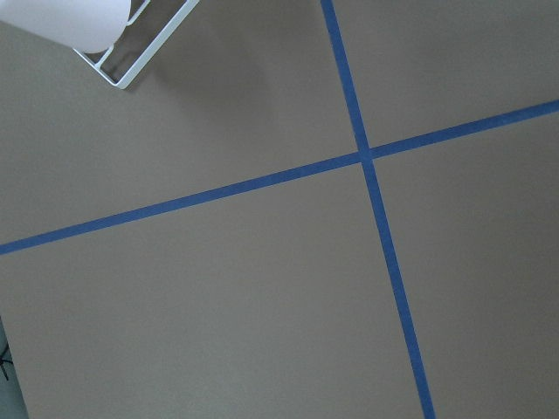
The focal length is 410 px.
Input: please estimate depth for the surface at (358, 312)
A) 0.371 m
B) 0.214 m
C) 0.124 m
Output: A
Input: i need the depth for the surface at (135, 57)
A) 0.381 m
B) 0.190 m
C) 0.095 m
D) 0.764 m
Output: A
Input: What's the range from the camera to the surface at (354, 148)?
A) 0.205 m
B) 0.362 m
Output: B
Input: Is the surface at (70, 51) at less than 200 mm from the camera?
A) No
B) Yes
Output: A
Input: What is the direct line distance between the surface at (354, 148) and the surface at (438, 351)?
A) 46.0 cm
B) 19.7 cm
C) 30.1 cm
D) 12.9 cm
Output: B
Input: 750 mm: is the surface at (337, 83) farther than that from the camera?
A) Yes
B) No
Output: B
